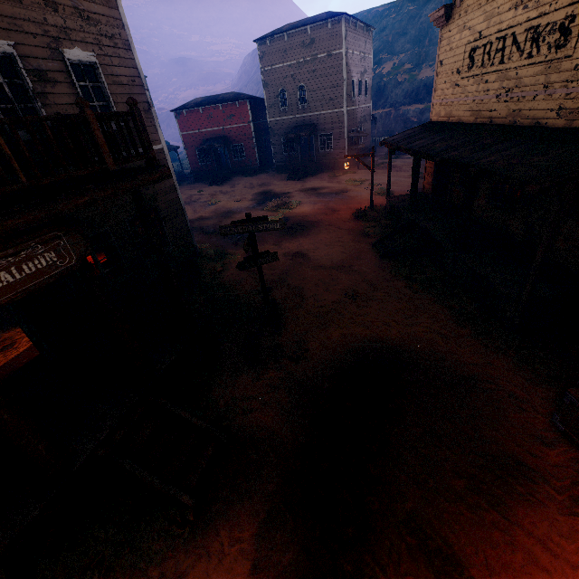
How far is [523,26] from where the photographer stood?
8.01 m

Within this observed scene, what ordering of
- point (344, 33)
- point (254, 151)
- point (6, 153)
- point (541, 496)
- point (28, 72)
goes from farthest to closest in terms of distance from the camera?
1. point (254, 151)
2. point (344, 33)
3. point (28, 72)
4. point (541, 496)
5. point (6, 153)

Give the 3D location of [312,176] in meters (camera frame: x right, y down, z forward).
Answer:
(2.17, -10.57, 27.17)

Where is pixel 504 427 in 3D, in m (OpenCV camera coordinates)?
(3.98, 2.56, 5.37)

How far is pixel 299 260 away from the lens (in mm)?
12492

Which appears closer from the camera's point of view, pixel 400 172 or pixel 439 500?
pixel 439 500

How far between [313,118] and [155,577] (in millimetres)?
30246

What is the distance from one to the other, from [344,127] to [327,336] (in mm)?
23981

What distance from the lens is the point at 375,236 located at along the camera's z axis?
44.5 ft

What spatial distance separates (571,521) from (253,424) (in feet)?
16.9

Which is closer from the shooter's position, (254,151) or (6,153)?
(6,153)

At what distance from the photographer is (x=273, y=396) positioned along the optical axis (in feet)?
21.6

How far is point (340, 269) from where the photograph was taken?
11336mm

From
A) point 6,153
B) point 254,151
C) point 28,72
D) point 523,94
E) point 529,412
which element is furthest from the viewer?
point 254,151

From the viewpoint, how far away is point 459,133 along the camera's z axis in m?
10.1

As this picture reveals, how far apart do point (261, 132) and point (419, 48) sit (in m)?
36.6

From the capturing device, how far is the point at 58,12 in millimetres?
6645

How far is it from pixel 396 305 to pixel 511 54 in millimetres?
8095

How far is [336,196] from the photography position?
67.1ft

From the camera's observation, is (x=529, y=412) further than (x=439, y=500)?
Yes

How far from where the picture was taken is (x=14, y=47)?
19.5ft

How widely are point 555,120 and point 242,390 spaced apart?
1038cm

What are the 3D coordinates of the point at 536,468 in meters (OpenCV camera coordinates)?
(4.05, 2.92, 4.74)
